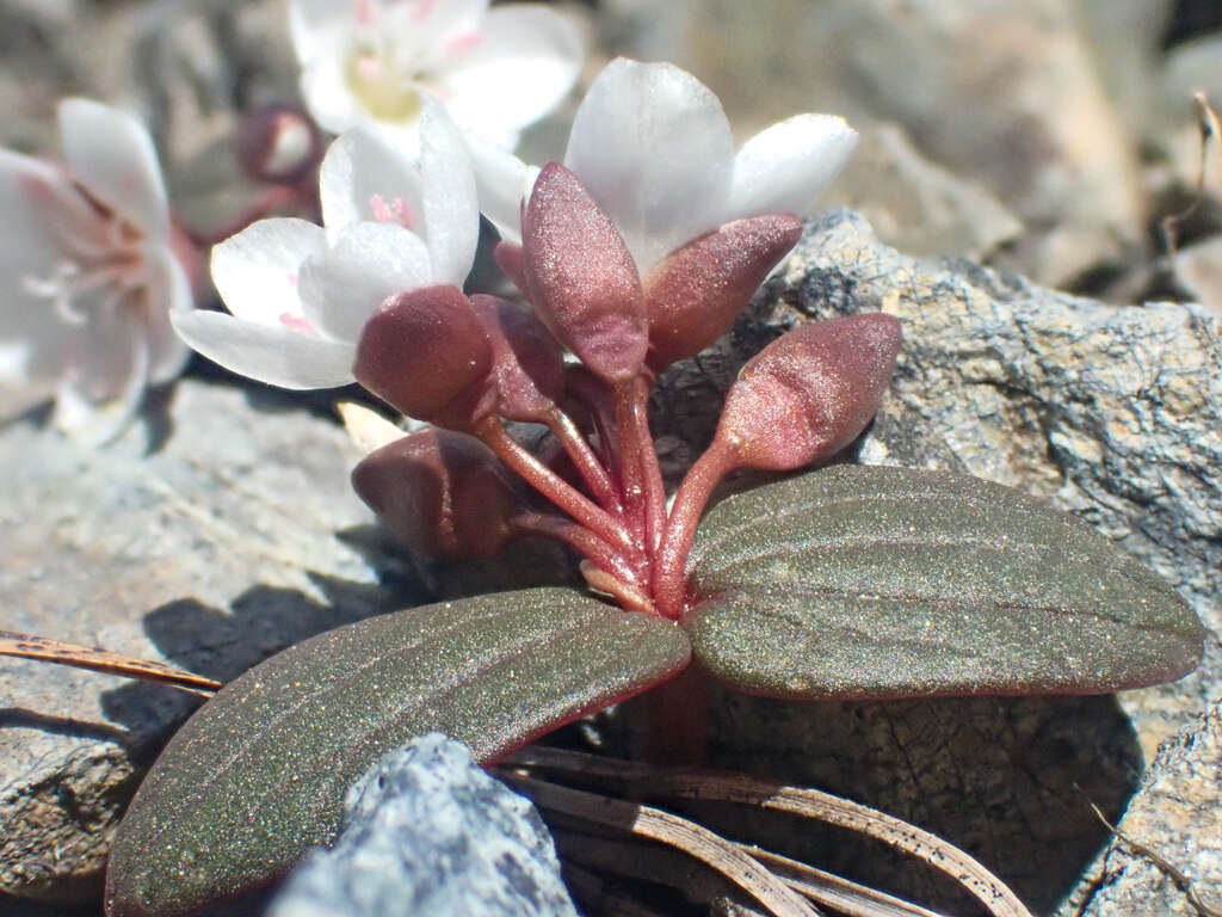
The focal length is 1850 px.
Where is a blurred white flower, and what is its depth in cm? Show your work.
Location: (671, 160)
Edge pixels: (476, 167), (847, 157)
Size in pixels = √((847 - 476)² + (167 - 157)²) = 371 px
Physical size ≈ 1.3 cm
Depth = focal length × physical size / size in pixels = 1850 × 1.3 / 371 = 6.5 cm
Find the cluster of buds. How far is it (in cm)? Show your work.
Location: (599, 394)
Edge pixels: (357, 467), (900, 336)
Size in pixels = √((900 - 357)² + (467 - 336)²) = 559 px
Physical size ≈ 2.0 cm
Depth = focal length × physical size / size in pixels = 1850 × 2.0 / 559 = 6.6 cm
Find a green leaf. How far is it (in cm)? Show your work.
Location: (925, 595)
Edge pixels: (695, 572), (1197, 620)
Size in pixels = √((1197 - 695)² + (620 - 572)²) = 504 px
Physical size ≈ 1.6 cm
Depth = focal length × physical size / size in pixels = 1850 × 1.6 / 504 = 5.9 cm
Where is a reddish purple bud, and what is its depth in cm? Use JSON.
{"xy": [582, 277], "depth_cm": 6.2}
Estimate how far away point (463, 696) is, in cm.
5.8
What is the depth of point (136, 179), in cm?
8.5
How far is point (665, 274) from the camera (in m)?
0.07
